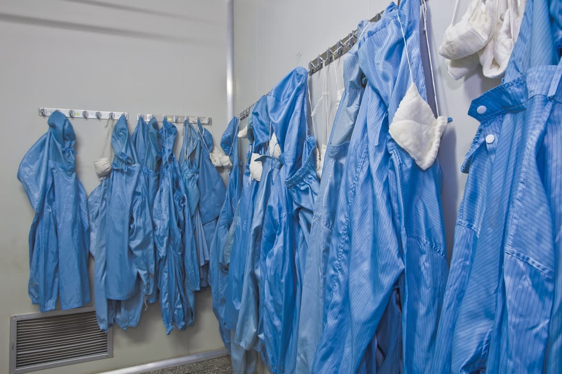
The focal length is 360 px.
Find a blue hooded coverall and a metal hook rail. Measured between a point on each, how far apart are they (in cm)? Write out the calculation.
Blue hooded coverall: pixel (122, 236), depth ≈ 196.0 cm
Metal hook rail: pixel (84, 114), depth ≈ 207.1 cm
Offset across the image ≈ 73.9 cm
Depth offset = 207.1 − 196.0 = 11.1 cm
Total distance = √(offset across the image² + depth offset²) = √(73.9² + 11.1²) = 74.7 cm
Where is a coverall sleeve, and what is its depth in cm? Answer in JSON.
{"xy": [35, 172], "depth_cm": 191.5}
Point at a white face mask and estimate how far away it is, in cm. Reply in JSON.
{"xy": [417, 128], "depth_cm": 85.4}
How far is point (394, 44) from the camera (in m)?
0.914
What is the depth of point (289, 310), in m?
1.272
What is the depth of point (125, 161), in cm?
201.8
